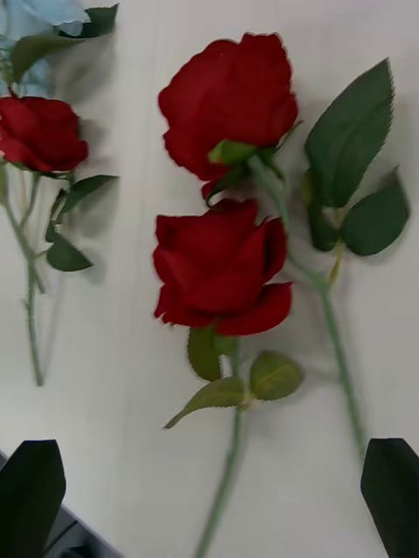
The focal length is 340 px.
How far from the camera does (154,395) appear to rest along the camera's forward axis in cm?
30.7

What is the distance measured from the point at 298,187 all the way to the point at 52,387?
0.347 m

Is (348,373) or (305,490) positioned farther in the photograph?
(305,490)

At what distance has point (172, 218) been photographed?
0.675 ft

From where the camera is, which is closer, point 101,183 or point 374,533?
point 374,533

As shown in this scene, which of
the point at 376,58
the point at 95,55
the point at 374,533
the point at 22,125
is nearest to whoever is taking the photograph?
the point at 376,58

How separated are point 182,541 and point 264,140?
0.337 m

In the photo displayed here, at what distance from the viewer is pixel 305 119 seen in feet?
0.701

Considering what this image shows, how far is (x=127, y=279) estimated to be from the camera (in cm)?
31.2

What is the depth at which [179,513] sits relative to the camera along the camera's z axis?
11.94 inches

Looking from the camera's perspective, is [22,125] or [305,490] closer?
[305,490]

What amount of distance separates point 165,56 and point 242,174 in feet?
0.455

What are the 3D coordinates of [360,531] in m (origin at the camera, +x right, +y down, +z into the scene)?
(0.099, 0.161, 0.217)

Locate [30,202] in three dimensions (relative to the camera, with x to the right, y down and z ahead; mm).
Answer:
(-189, -84, 370)

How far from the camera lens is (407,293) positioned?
19.2 cm

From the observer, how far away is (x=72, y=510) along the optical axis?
1.303ft

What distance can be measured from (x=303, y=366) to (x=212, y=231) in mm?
112

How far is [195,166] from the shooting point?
0.192 m

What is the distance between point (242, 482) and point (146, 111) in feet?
1.011

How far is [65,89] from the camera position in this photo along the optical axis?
337 mm

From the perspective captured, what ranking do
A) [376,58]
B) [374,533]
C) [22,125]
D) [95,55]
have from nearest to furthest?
[376,58] < [374,533] < [22,125] < [95,55]

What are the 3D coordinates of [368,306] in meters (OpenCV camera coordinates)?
(0.097, 0.016, 0.203)

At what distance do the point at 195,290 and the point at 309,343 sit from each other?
0.292 feet
